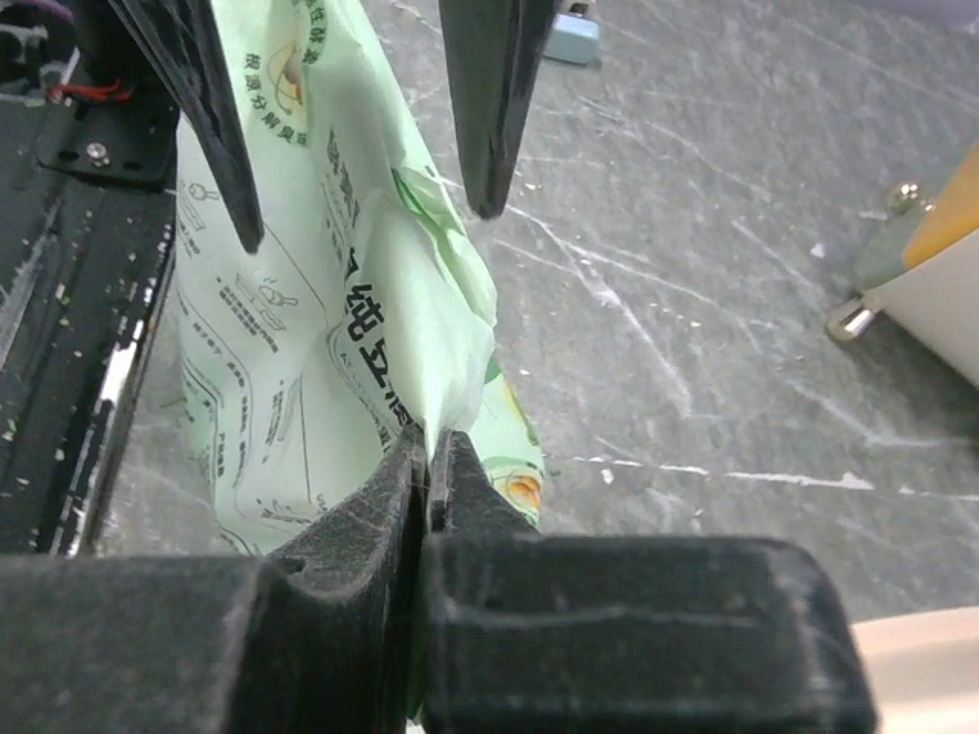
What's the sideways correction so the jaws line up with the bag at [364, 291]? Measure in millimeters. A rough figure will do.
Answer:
left by 19
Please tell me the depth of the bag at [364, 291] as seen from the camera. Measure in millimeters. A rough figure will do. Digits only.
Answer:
164
